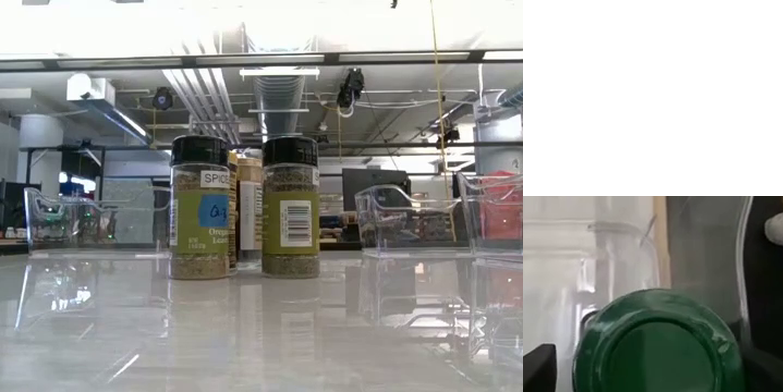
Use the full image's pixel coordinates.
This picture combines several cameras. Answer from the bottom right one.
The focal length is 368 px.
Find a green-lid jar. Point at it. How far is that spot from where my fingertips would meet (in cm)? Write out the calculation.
Where the fingertips would meet: at (644, 358), depth ≈ 11.0 cm
Green-lid jar: at (659, 372), depth ≈ 9.1 cm
Forward = object depth - fingertip depth = 9.1 - 11.0 = -1.9 cm
Right of the fingertips ≈ 0.2 cm
Down from the fingertips ≈ 0.0 cm
Straight-line distance = √(forward² + right² + down²) = √((-1.9)² + 0.2² + 0.0²) = 1.9 cm
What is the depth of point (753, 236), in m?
1.14
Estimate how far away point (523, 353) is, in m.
0.20
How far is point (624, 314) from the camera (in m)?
0.10
